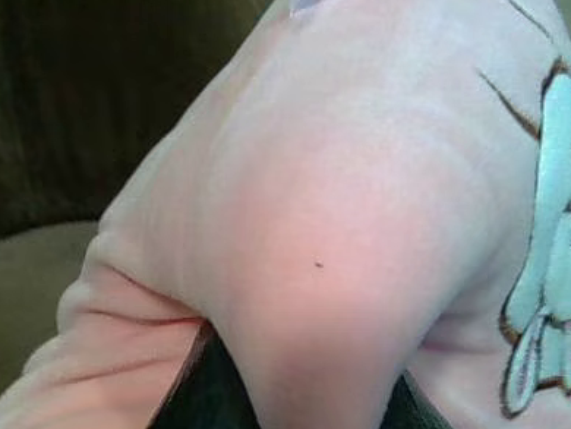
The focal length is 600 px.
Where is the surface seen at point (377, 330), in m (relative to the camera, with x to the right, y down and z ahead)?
(0.010, 0.012, 0.063)

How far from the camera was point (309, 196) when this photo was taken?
0.229 feet

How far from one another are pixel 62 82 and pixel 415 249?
51.2 cm

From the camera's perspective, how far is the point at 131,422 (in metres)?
0.11

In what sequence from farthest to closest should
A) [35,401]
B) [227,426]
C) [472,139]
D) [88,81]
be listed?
1. [88,81]
2. [35,401]
3. [472,139]
4. [227,426]

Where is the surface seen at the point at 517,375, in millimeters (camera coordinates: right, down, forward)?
(45, 31, 117)

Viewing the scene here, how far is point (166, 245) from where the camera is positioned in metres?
0.11

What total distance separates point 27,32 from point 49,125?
0.08 metres

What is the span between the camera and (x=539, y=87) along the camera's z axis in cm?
11.3

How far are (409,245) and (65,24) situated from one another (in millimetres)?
504

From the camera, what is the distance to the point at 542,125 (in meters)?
0.11

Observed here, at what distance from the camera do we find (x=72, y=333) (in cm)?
13.5

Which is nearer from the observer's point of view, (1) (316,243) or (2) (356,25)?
(1) (316,243)

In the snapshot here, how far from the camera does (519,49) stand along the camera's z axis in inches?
4.50

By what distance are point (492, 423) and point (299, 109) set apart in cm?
6.9

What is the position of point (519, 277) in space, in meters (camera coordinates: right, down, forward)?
(0.042, 0.012, 0.111)

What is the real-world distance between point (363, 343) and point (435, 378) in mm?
44

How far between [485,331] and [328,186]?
5.4 centimetres

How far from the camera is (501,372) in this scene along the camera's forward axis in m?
0.11

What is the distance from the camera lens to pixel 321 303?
63mm

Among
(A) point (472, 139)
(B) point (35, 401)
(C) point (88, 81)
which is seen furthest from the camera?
(C) point (88, 81)

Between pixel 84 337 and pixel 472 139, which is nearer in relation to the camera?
pixel 472 139

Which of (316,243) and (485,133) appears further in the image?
(485,133)
